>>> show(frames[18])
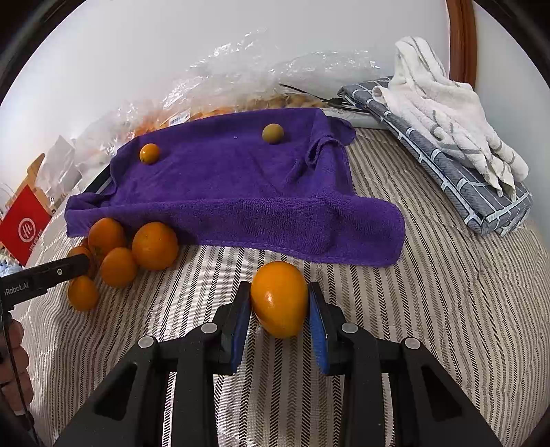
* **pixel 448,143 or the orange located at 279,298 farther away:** pixel 448,143
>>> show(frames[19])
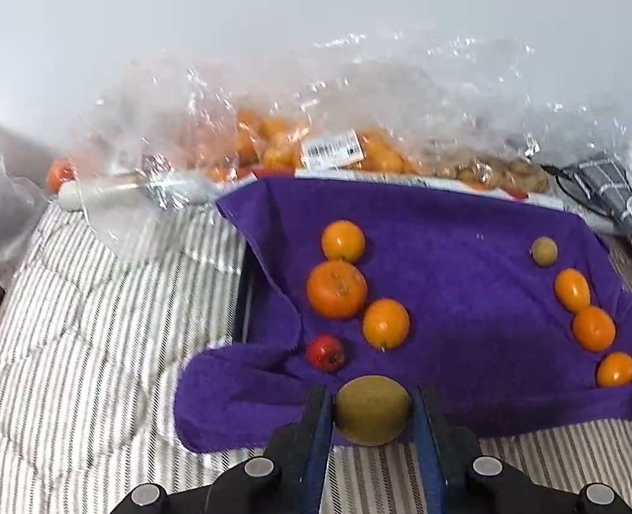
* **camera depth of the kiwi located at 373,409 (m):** 0.107
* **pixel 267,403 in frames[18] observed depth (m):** 0.084
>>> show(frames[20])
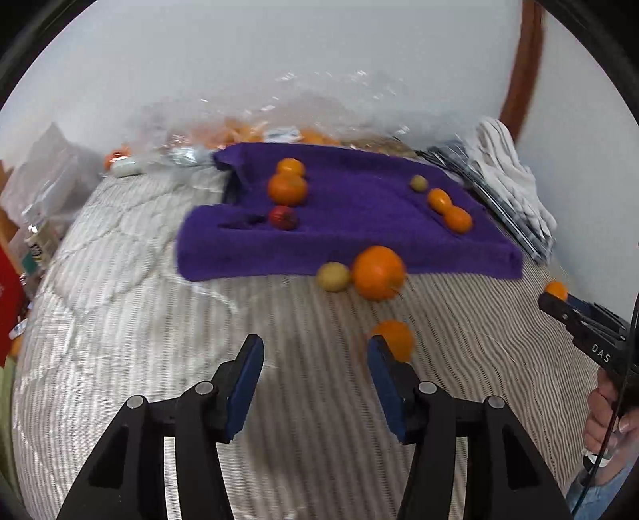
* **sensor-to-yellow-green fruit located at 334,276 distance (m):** 0.182
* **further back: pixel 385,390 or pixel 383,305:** pixel 383,305
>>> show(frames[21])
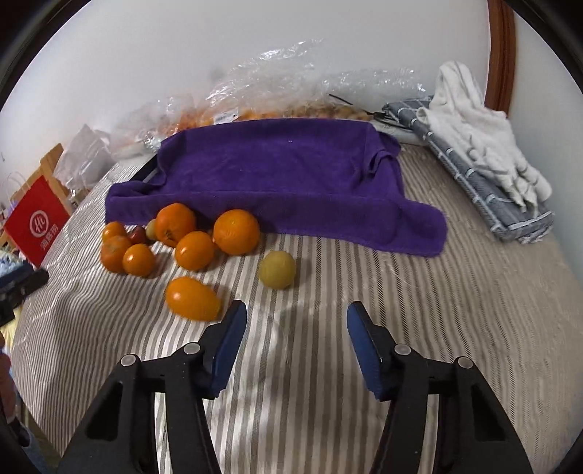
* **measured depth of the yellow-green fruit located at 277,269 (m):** 0.152
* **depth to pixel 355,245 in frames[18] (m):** 0.130
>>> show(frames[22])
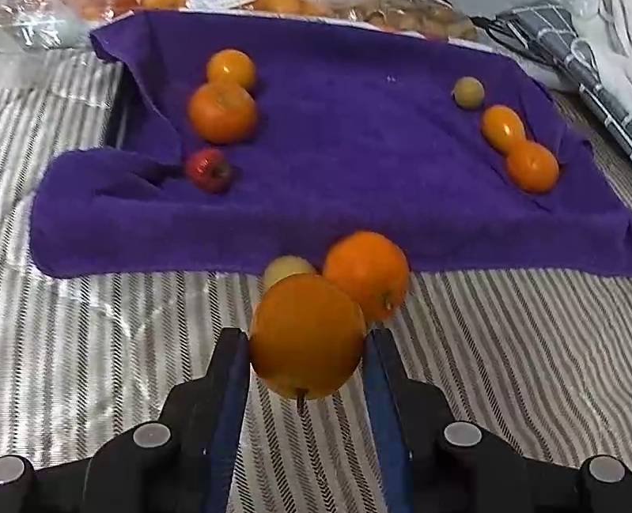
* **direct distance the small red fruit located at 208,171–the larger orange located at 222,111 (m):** 0.043
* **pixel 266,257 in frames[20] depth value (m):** 0.181
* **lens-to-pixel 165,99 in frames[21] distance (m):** 0.357
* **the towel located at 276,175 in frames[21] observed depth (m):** 0.253
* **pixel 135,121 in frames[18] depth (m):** 0.320
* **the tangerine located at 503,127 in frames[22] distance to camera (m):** 0.330
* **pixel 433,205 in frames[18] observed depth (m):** 0.161
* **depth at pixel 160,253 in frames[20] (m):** 0.193
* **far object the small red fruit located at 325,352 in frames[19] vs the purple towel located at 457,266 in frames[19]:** purple towel
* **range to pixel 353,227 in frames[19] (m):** 0.284
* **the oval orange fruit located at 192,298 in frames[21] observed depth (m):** 0.135
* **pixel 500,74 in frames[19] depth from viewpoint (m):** 0.337
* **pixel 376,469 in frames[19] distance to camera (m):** 0.192
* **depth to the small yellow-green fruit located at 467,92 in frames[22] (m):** 0.360
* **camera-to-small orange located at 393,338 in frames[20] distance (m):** 0.144
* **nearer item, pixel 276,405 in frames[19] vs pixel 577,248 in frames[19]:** pixel 276,405 in frames[19]
